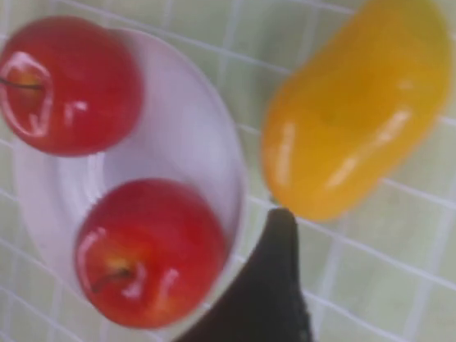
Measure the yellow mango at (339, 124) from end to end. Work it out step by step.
Actual span: about 11.7 cm
Opposite edges: (271, 191), (444, 23)
Span in pixels = sqrt((444 - 271)^2 + (191 - 23)^2) = 241 px
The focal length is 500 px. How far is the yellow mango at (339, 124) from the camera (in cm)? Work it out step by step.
Distance = focal length * actual span / span in pixels = 500 * 11.7 / 241 = 24.3 cm
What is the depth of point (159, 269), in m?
0.264
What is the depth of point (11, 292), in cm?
42.5
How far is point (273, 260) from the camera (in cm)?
9.5
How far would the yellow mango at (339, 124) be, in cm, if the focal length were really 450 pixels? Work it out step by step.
Distance = focal length * actual span / span in pixels = 450 * 11.7 / 241 = 21.8 cm
